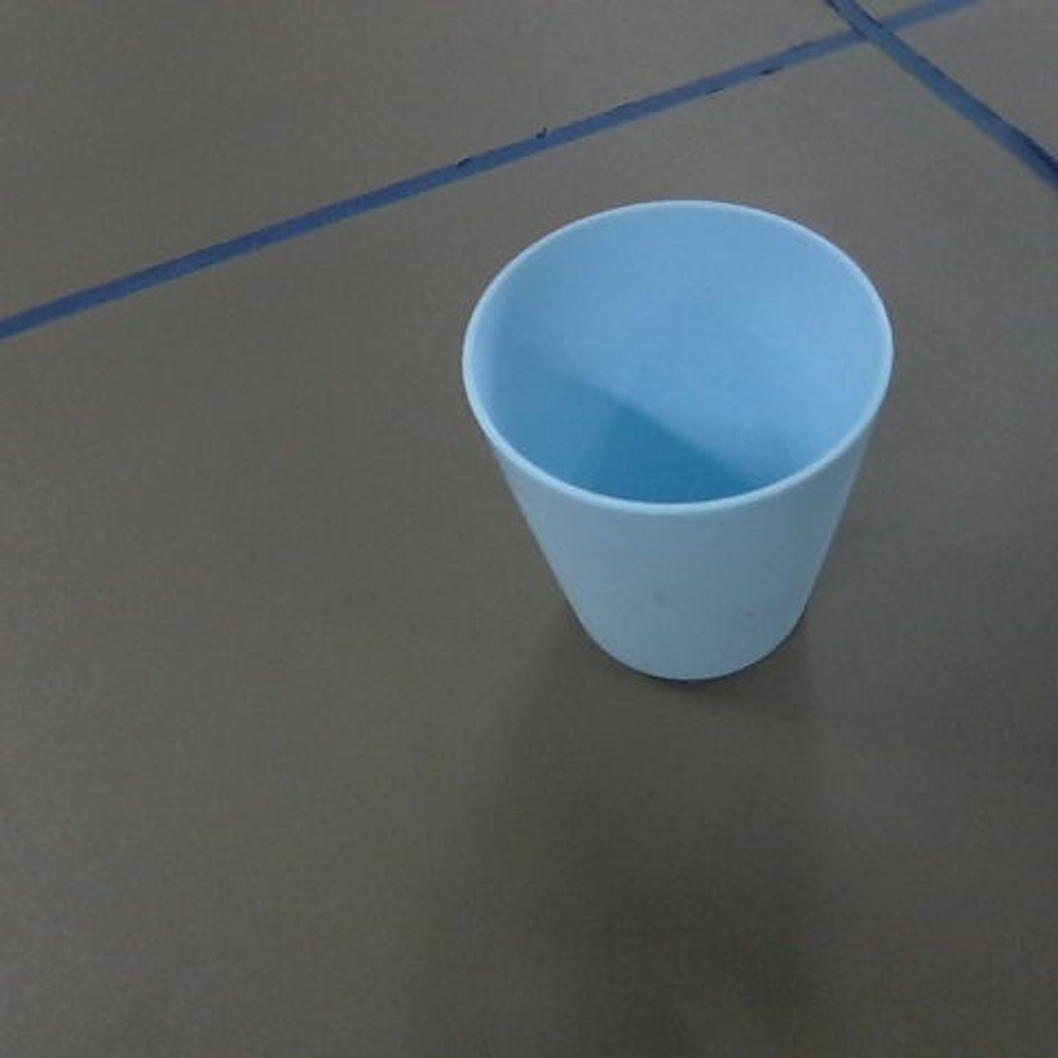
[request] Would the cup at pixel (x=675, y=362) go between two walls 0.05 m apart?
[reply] no
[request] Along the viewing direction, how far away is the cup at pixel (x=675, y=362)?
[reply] roughly 9.0 in
